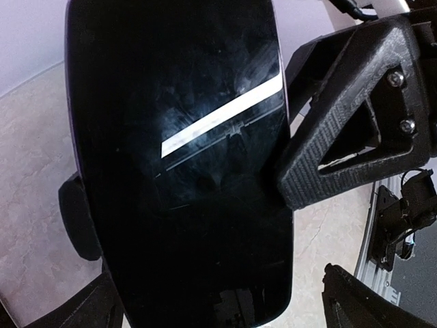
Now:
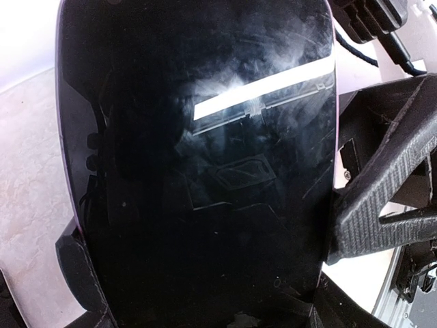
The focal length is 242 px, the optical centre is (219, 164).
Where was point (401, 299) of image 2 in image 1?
[380, 268]
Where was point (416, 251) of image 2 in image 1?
[389, 221]
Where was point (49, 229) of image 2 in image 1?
[33, 246]
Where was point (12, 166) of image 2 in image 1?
out of view
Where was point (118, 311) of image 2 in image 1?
on the gripper
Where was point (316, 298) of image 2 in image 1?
on the gripper
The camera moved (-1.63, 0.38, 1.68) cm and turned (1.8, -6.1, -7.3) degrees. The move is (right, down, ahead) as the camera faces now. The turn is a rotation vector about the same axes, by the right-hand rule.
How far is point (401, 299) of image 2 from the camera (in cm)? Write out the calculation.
Match in image 1: (380, 268)
Lens distortion: too large to triangulate
Depth ~ 29.0 cm
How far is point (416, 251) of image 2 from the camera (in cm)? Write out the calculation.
Match in image 1: (389, 221)
Lens distortion: too large to triangulate
Depth ~ 32.3 cm
